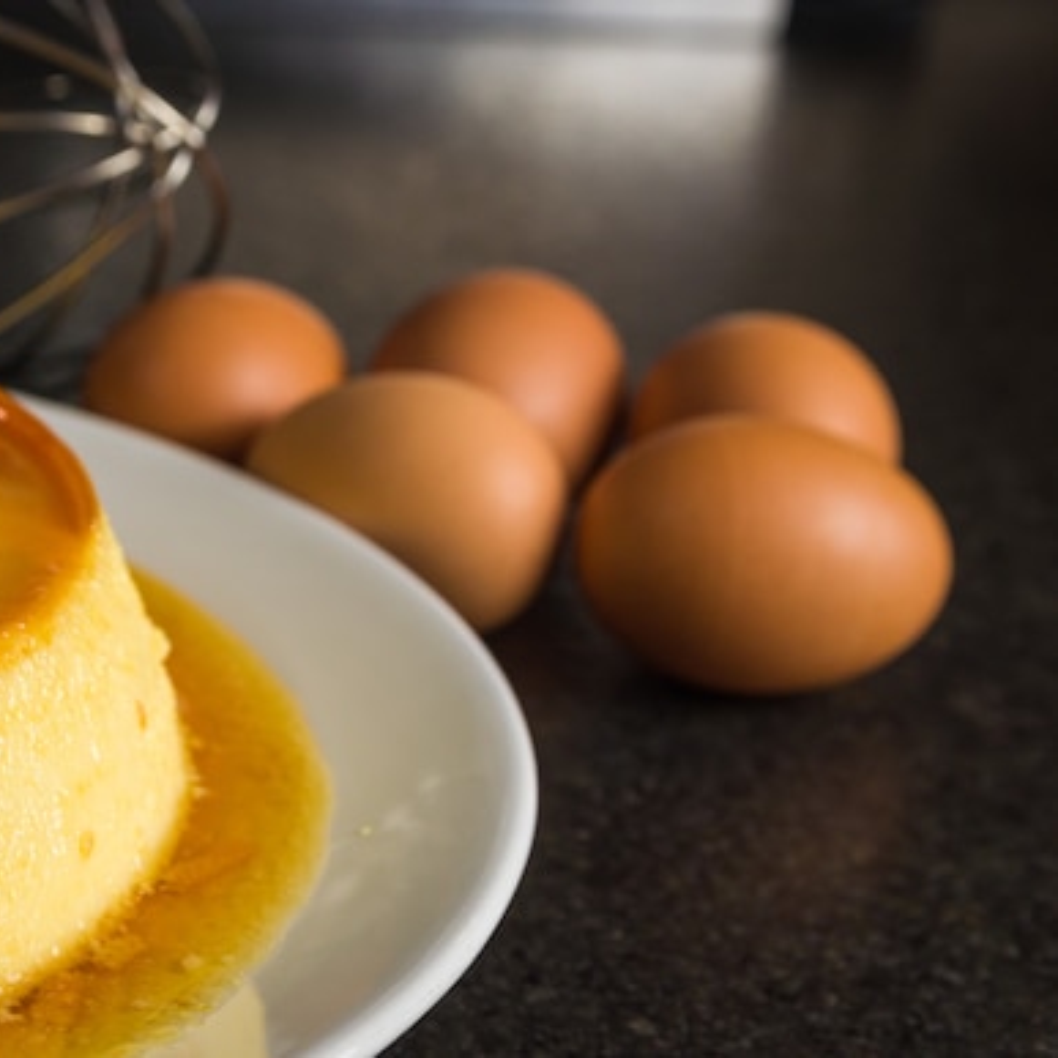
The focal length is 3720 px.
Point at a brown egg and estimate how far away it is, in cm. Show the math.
Pixel: (761, 556)
Edge pixels: (578, 534), (950, 578)
Size in the image = sqrt((950 - 578)**2 + (578 - 534)**2) = 375 px
Physical size ~ 5.5 cm
Depth = focal length * physical size / size in the image = 3720 * 5.5 / 375 = 54.6 cm
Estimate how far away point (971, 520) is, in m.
0.658
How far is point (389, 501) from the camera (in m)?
0.555
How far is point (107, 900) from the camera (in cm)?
46.2
